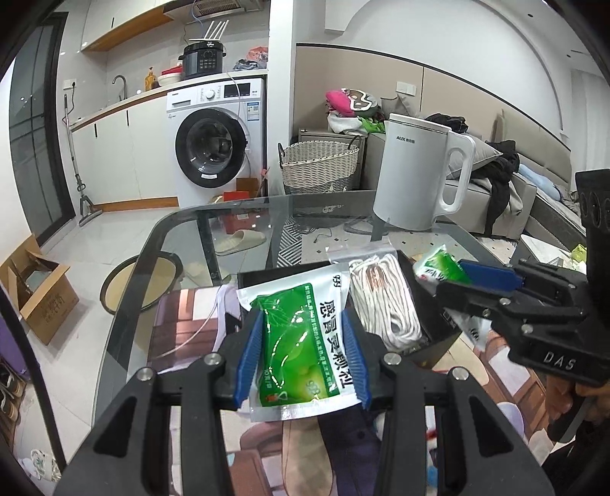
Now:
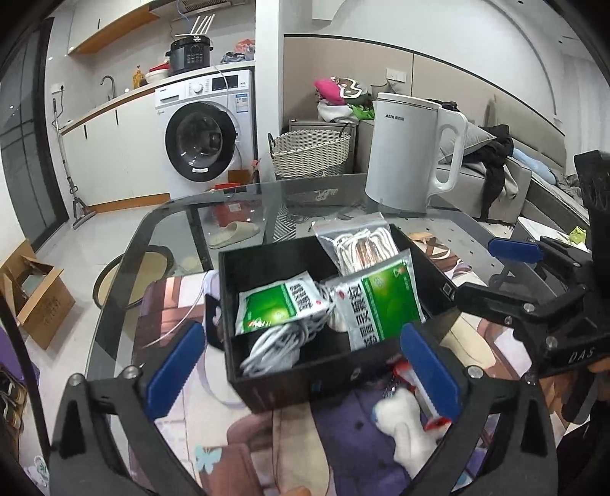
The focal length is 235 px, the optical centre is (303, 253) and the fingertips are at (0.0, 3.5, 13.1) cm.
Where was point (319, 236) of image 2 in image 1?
[332, 261]
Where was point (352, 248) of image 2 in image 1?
[362, 274]
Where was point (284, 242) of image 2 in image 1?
[298, 265]
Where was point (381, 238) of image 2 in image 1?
[389, 264]
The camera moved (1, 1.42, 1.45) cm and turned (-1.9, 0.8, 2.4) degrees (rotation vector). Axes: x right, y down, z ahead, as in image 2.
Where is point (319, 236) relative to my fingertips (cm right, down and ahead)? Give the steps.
Same point in image 1: (332, 261)
Lens distortion: small
Corrected for the turn = (332, 261) rotated by (1.9, -0.8, -2.4) degrees = (329, 252)
Parallax in y = 252 - 236 = 16 px
Pixels from centre = 252 - 253 = -1 px
Depth = (focal length × move down - pixels from centre × move ahead) / parallax = (235 × 1.42 - (-1) × 1.45) / 16 = (333.7 - (-1.45)) / 16 = 335.15 / 16 = 20.9 cm
Right of the camera = (x - centre x) × depth / focal length = (319 - 303) × 20.9 / 235 = 1.4 cm
Down from the camera = (y - centre y) × depth / focal length = (236 - 253) × 20.9 / 235 = -1.5 cm
Offset = (right, down, depth) - fingertips = (1.4, -1.5, 20.9) - (0.0, 3.5, 13.1) = (1.4, -5.0, 7.8) cm
Between the fingers? no
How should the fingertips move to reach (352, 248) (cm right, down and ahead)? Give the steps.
Same point in image 1: (362, 274)
Lens distortion: small
Corrected for the turn = (362, 274) rotated by (1.9, -0.8, -2.4) degrees = (359, 264)
Parallax in y = 264 - 248 = 16 px
Pixels from centre = 264 - 253 = 11 px
Depth = (focal length × move down - pixels from centre × move ahead) / parallax = (235 × 1.42 - 11 × 1.45) / 16 = (333.7 - 15.95) / 16 = 317.75 / 16 = 19.9 cm
Right of the camera = (x - centre x) × depth / focal length = (352 - 303) × 19.9 / 235 = 4.1 cm
Down from the camera = (y - centre y) × depth / focal length = (248 - 253) × 19.9 / 235 = -0.4 cm
Offset = (right, down, depth) - fingertips = (4.1, -0.4, 19.9) - (0.0, 3.5, 13.1) = (4.1, -3.9, 6.8) cm
Between the fingers? no
